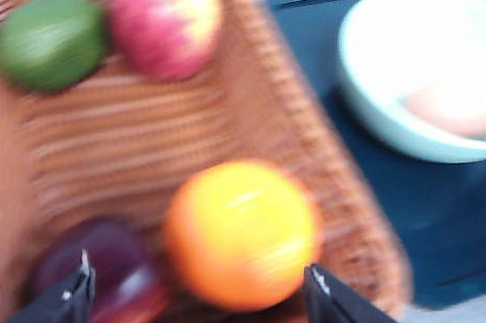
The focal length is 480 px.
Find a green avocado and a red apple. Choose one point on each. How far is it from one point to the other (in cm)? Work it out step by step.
Green avocado: pixel (53, 39), depth ≈ 29.3 cm
Red apple: pixel (165, 10), depth ≈ 29.0 cm
Offset across the image ≈ 7.0 cm
Depth offset = 29.3 − 29.0 = 0.3 cm
Straight-line distance = √(offset across the image² + depth offset²) = √(7.0² + 0.3²) = 7.0 cm
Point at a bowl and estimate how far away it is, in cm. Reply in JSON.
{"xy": [407, 38], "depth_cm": 36.5}
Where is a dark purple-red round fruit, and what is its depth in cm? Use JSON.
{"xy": [132, 291], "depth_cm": 21.2}
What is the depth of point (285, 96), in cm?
28.6
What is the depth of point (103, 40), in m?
0.320
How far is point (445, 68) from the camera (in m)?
0.368
